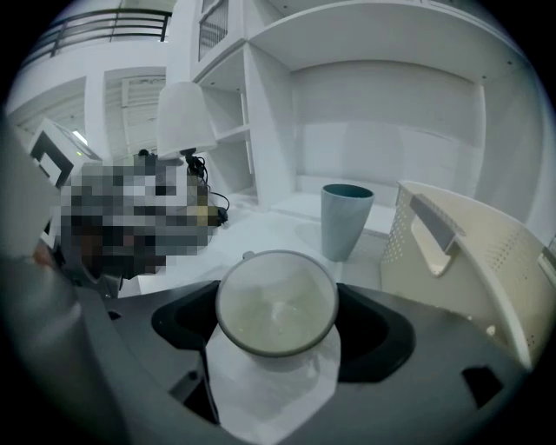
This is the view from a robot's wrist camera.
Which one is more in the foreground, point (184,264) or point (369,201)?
Point (369,201).
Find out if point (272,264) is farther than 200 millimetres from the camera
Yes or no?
No.
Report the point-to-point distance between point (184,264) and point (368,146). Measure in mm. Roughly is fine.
About 612 millimetres.
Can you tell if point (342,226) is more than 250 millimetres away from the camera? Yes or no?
No.
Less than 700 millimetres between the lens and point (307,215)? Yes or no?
Yes.
